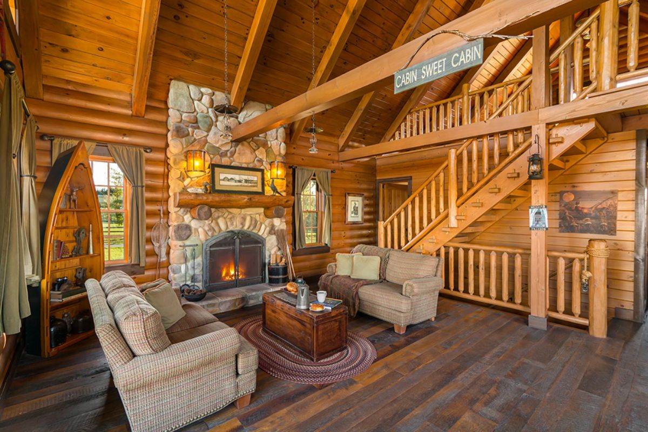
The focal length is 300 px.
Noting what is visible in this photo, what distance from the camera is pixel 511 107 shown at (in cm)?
505

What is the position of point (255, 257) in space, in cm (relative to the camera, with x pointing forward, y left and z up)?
(547, 124, -75)

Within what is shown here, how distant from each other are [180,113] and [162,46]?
906mm

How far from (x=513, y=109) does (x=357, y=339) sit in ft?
14.5

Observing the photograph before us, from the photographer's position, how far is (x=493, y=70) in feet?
23.3

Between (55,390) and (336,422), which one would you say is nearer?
(336,422)

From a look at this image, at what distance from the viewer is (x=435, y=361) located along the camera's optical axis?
120 inches

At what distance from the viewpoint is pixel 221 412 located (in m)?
2.32

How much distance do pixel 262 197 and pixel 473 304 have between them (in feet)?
12.9

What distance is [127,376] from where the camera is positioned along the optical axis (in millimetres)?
1885

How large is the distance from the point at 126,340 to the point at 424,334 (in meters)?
3.15

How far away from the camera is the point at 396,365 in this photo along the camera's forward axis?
299 centimetres

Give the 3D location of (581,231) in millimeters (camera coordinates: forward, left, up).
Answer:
(4953, -4224, -253)

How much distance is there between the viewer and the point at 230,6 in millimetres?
4148

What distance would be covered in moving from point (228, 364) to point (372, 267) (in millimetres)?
2792

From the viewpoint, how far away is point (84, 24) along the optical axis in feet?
12.1

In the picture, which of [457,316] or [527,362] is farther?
[457,316]

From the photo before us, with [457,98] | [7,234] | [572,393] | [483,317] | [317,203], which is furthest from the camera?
[317,203]

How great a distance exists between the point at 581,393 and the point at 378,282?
2463 mm

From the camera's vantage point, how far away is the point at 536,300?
3.92 meters

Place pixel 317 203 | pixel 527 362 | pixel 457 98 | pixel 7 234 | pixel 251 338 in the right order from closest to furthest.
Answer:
pixel 7 234, pixel 527 362, pixel 251 338, pixel 457 98, pixel 317 203

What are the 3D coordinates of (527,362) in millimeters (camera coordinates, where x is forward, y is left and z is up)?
(3043, -2056, -1473)

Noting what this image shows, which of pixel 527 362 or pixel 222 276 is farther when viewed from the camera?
pixel 222 276
